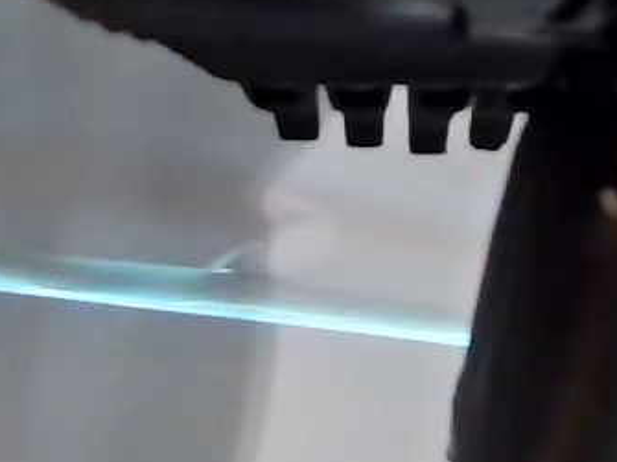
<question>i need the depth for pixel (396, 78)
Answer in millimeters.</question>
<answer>67 mm</answer>
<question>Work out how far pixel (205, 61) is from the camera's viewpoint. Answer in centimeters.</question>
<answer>6.4 cm</answer>
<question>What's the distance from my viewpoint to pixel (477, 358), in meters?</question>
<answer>0.068 m</answer>
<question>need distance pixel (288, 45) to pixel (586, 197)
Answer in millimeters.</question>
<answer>35 mm</answer>
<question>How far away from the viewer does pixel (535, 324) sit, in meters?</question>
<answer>0.056 m</answer>
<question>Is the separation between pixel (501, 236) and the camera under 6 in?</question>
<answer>yes</answer>
